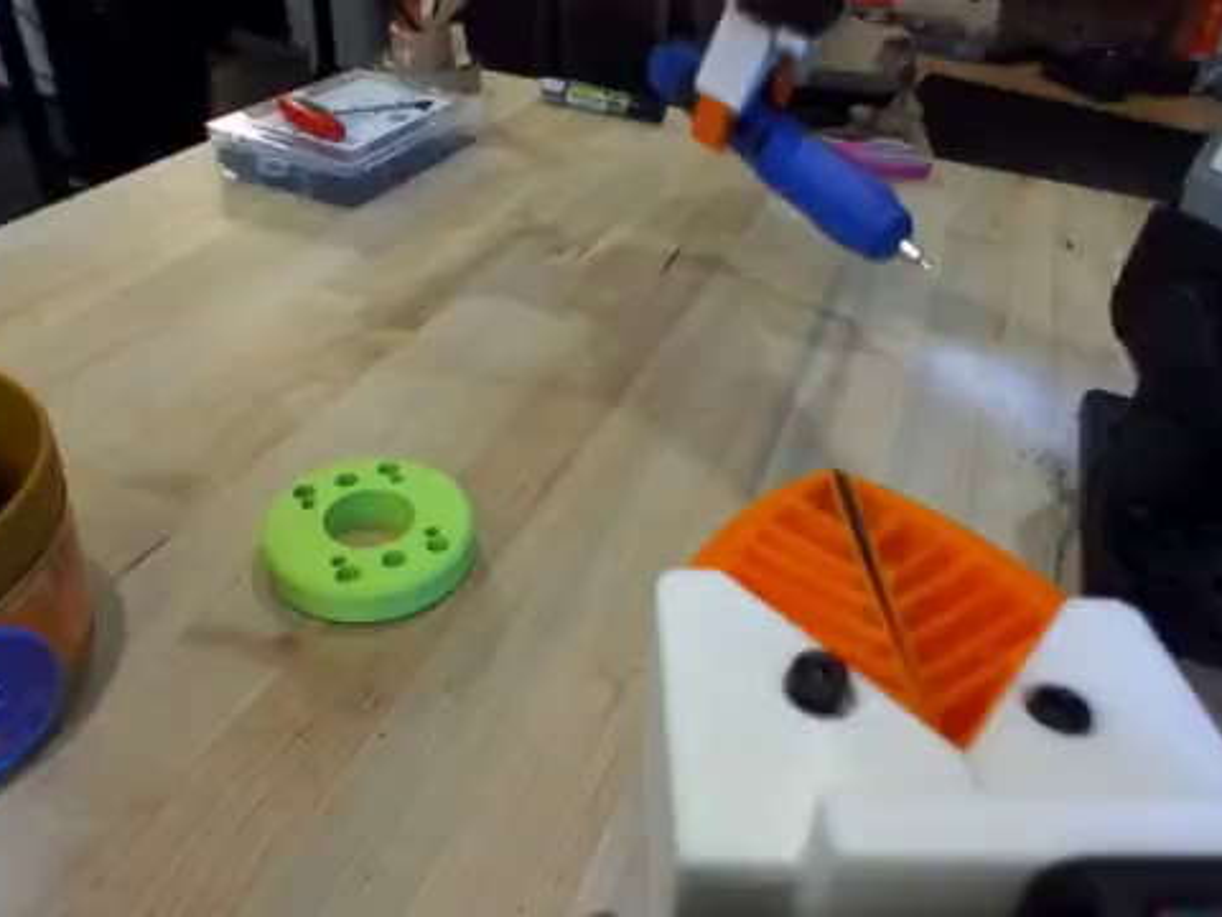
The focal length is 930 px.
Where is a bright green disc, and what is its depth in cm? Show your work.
Position in the image: (367, 531)
Edge pixels: (263, 540), (472, 540)
Size in the image = 472 - 263 = 209 px
Actual size ~ 8.5 cm
Distance = focal length * actual size / size in the image = 930 * 8.5 / 209 = 37.8 cm
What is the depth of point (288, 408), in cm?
48.9
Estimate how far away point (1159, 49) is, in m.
1.768
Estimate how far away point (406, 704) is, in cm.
34.5
